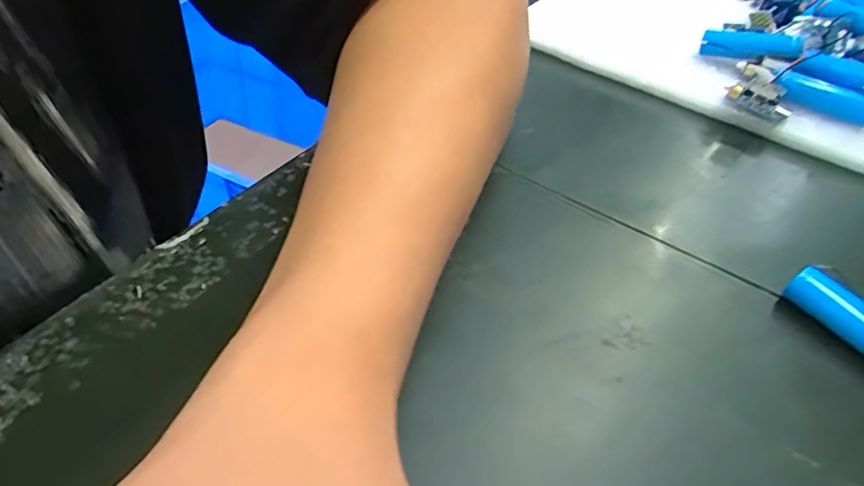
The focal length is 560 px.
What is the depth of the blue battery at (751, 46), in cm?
31.7
